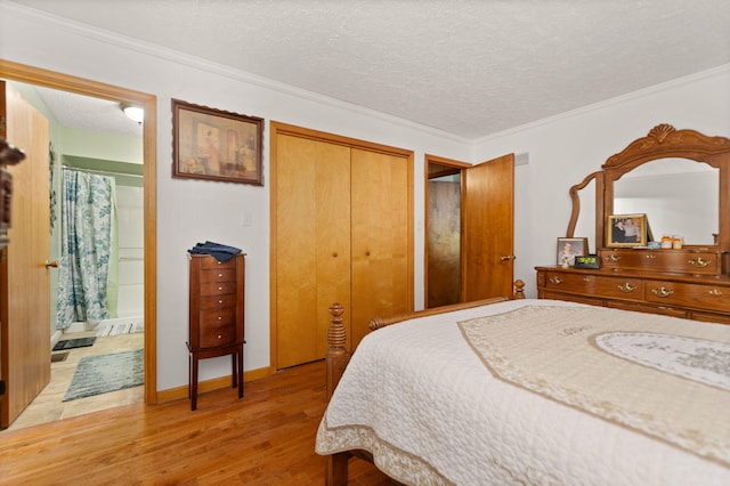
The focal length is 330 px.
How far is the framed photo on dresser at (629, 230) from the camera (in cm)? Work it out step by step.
Edge pixels: (606, 230), (647, 230)
Physical span ≈ 36.6 cm
Span in the image = 647 − 606 = 41 px
Distance = focal length × physical span / span in the image = 330 × 36.6 / 41 = 294.6 cm
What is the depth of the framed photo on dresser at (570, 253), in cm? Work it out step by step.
Edge pixels: (556, 252), (589, 252)
Physical span ≈ 32.2 cm
Span in the image = 589 − 556 = 33 px
Distance = focal length × physical span / span in the image = 330 × 32.2 / 33 = 322.0 cm
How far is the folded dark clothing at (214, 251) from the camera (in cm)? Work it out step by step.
Edge pixels: (187, 251), (242, 250)
Physical span ≈ 37.2 cm
Span in the image = √((242 − 187)² + (251 − 250)²) = 55 px
Distance = focal length × physical span / span in the image = 330 × 37.2 / 55 = 223.2 cm
